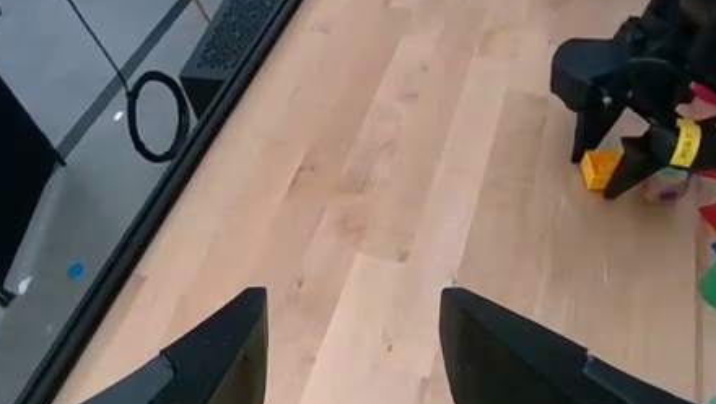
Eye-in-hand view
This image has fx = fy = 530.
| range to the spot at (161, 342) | 18.1 inches |
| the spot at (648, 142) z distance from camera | 17.9 inches |
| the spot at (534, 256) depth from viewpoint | 19.3 inches |
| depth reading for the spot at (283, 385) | 17.0 inches |
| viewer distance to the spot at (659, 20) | 17.0 inches |
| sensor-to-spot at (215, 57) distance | 45.0 inches |
